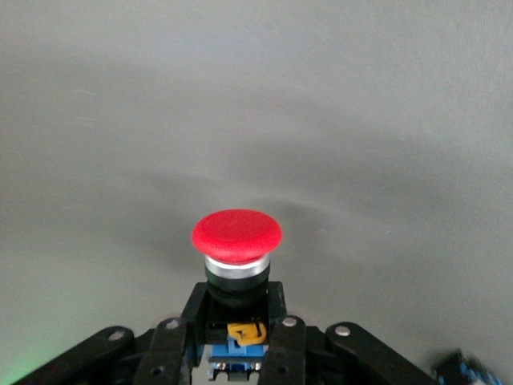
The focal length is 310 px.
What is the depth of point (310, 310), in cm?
24.9
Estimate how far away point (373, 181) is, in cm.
19.9
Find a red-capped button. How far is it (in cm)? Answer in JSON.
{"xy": [236, 236], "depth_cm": 12.4}
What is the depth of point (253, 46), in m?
0.172
